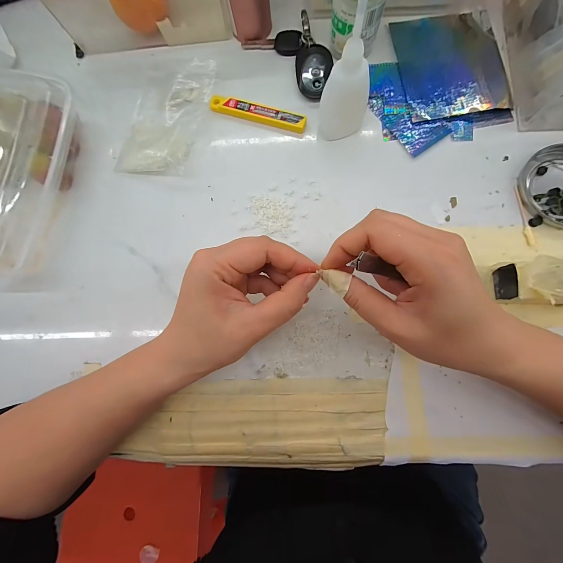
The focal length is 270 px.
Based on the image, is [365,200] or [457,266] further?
[365,200]

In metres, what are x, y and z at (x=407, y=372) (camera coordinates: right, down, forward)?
(0.108, 0.078, 0.231)

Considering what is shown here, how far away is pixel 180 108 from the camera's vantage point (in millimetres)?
279

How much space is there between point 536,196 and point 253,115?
280mm

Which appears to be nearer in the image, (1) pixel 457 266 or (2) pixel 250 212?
(1) pixel 457 266

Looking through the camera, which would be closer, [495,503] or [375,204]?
[375,204]

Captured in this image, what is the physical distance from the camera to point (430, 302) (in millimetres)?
148

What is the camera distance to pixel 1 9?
1.104 ft

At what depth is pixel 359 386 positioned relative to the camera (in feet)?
0.760

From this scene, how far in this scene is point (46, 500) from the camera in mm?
187

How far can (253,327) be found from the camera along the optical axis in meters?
0.171

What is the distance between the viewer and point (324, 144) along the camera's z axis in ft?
0.890

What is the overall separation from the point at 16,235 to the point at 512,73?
50.2cm

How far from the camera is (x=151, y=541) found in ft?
1.630

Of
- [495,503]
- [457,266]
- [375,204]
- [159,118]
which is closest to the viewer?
[457,266]

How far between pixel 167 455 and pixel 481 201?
36.9 centimetres

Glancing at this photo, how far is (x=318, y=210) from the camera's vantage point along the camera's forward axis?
0.262m

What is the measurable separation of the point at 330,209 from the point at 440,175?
0.112m

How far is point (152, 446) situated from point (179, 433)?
3.0 cm

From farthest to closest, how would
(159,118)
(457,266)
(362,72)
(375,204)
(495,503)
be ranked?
(495,503) → (159,118) → (375,204) → (362,72) → (457,266)

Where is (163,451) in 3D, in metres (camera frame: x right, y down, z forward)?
(-0.103, 0.148, 0.234)

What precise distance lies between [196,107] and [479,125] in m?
0.285

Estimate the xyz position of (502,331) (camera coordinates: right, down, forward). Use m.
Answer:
(0.128, 0.029, 0.155)
